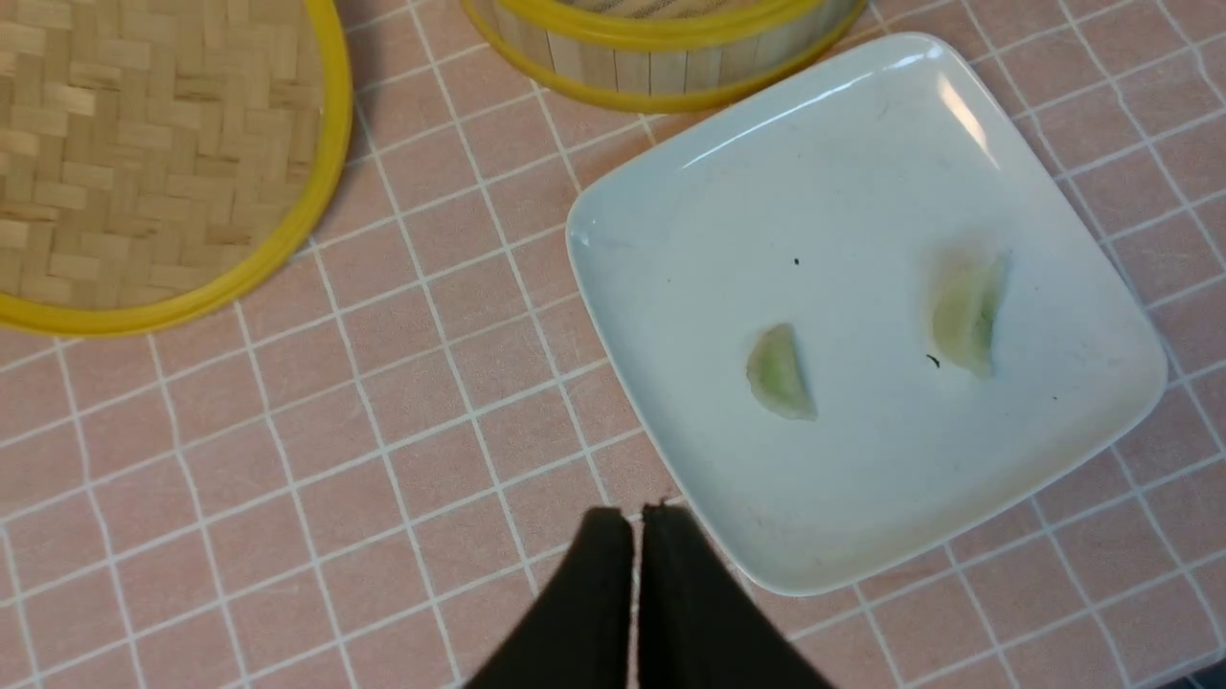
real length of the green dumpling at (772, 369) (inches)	2
